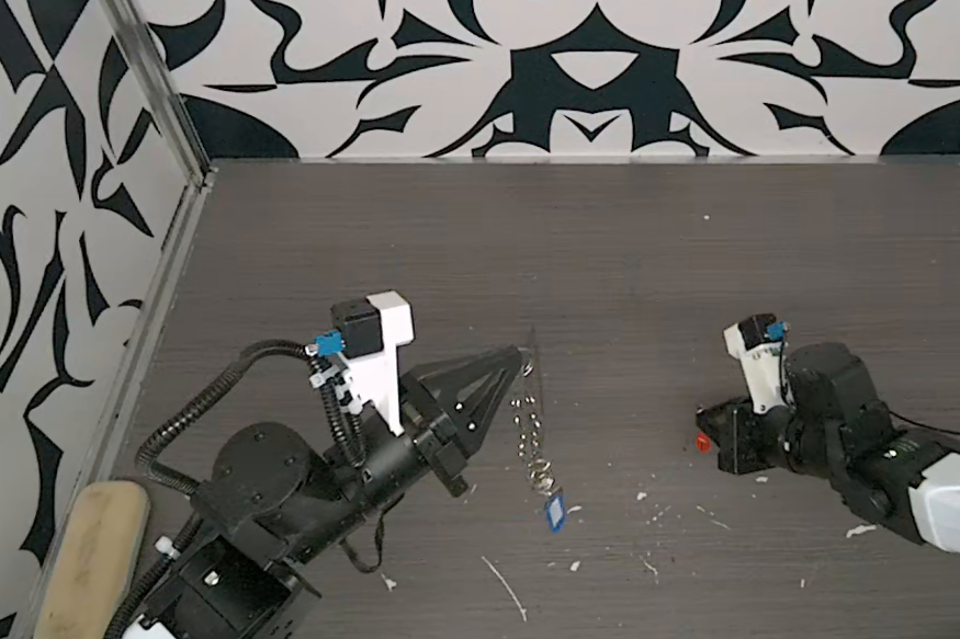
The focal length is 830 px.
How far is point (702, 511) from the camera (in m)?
0.899
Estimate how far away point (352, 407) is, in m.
0.557
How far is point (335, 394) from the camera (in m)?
0.543
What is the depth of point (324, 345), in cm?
54.1
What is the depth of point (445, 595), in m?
0.846
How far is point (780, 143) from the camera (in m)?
1.253
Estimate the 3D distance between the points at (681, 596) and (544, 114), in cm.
67.6
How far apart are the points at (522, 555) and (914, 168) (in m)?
0.816
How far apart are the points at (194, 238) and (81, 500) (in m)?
0.426
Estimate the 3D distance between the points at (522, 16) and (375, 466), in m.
0.703
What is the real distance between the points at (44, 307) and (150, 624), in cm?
54.7
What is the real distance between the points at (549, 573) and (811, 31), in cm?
76.6
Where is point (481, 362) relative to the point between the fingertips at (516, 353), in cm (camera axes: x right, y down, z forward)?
-2.4, 0.4, -2.2
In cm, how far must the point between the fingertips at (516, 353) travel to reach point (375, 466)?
13.1
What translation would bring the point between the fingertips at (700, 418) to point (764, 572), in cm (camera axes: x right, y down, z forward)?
6.3, 15.6, -1.8
